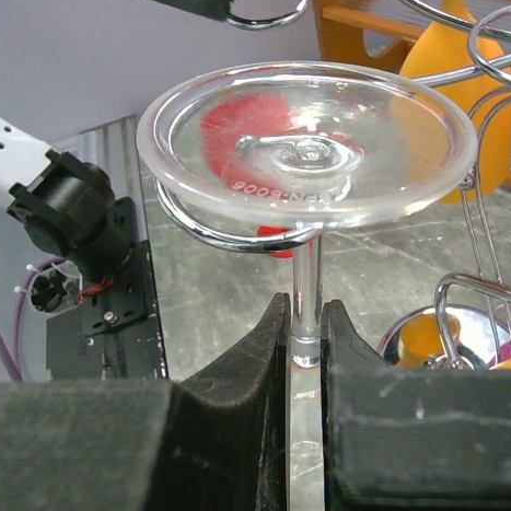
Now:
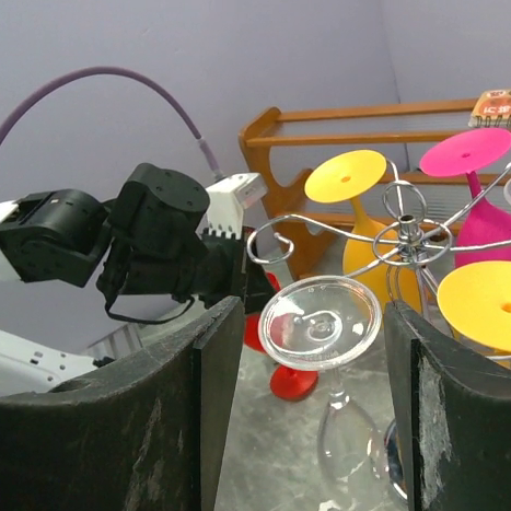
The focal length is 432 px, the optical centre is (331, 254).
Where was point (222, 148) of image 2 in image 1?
out of view
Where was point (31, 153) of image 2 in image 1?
out of view
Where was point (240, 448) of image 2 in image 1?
[216, 293]
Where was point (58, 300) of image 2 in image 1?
[39, 64]
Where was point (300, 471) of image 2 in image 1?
hidden
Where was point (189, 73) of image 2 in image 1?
out of view
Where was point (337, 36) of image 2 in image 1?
out of view
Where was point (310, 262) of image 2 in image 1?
hidden
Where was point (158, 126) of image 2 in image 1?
out of view
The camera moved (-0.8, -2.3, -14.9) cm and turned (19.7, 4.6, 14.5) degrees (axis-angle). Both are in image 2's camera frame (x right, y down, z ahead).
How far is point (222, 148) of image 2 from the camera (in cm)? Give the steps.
Match in image 1: out of view, so can't triangulate
Estimated depth ≈ 80.0 cm
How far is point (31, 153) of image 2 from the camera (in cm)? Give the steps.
Match in image 1: out of view, so can't triangulate
Estimated depth ≈ 64.2 cm
